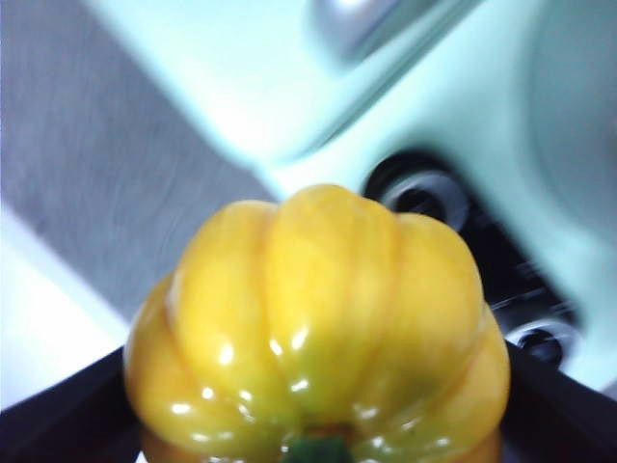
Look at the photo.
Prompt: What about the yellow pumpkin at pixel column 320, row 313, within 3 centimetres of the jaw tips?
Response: No.

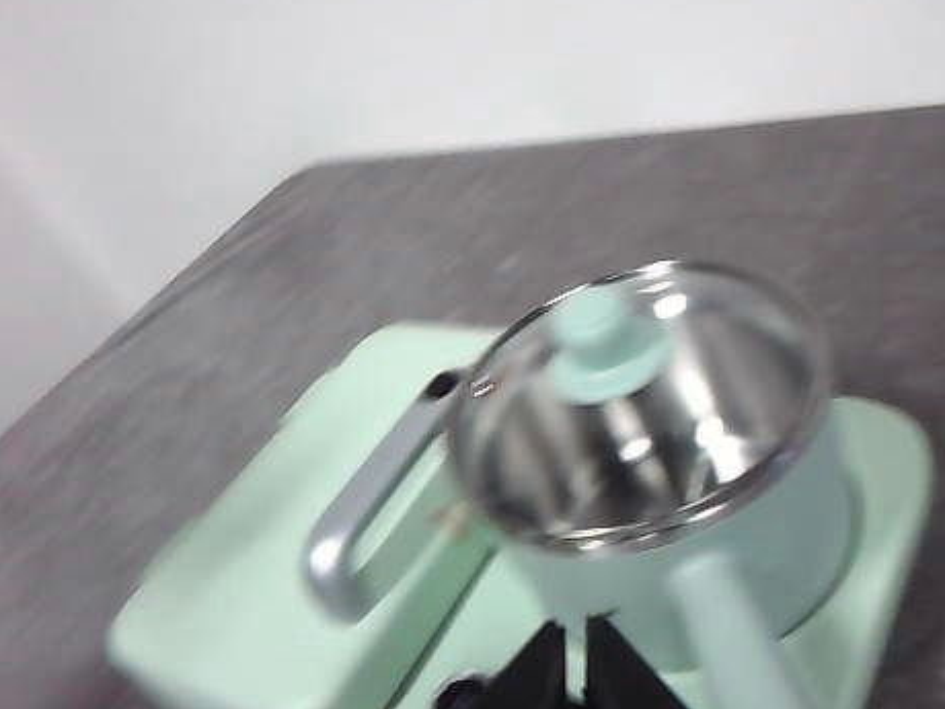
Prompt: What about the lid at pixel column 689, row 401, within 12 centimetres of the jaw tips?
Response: No.

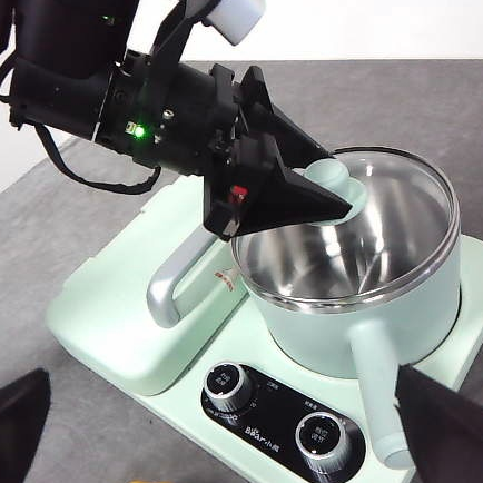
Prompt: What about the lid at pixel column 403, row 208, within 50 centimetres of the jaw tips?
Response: Yes.

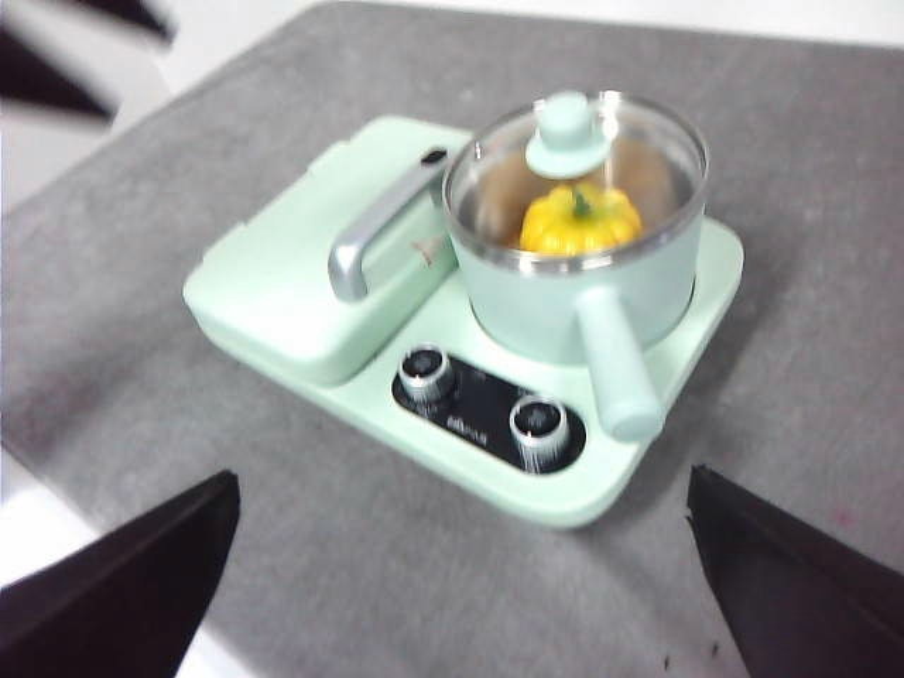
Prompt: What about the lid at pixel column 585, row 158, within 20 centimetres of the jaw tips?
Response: No.

